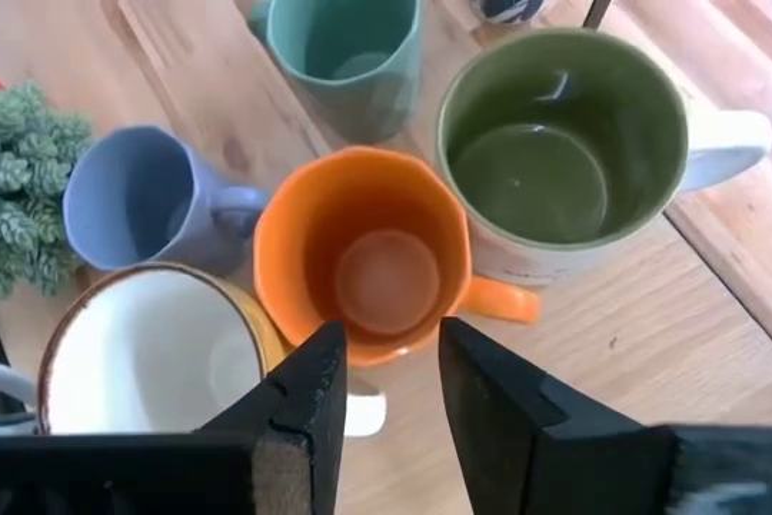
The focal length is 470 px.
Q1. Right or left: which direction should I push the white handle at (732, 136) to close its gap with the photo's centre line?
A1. left

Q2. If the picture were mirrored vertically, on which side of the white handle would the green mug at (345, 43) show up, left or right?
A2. left

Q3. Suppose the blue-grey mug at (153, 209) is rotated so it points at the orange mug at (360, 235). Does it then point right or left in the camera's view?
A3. right

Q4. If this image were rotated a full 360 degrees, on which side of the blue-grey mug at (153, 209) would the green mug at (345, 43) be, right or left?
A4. right

